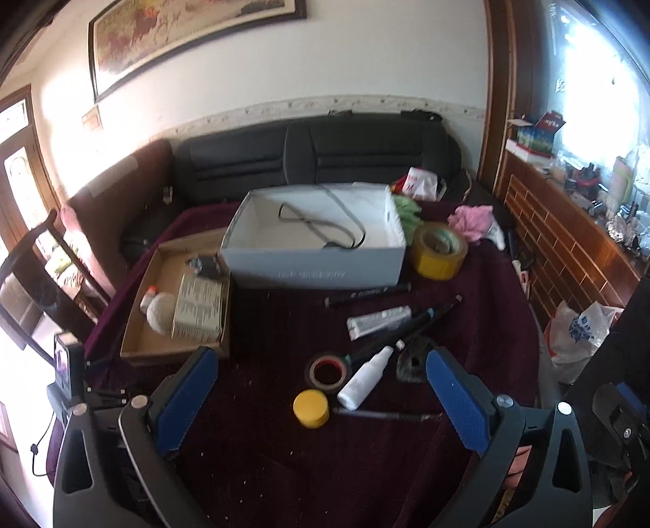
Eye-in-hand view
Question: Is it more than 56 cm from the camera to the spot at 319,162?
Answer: Yes.

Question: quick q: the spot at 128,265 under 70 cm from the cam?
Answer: No.

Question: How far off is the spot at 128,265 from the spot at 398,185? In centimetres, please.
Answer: Approximately 166.1 cm.

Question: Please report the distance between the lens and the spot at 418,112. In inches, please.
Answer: 47.5 in, roughly.

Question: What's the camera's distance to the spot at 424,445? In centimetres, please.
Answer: Roughly 22.8 cm.

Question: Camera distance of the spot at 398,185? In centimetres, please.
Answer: Looks like 123.3 cm.

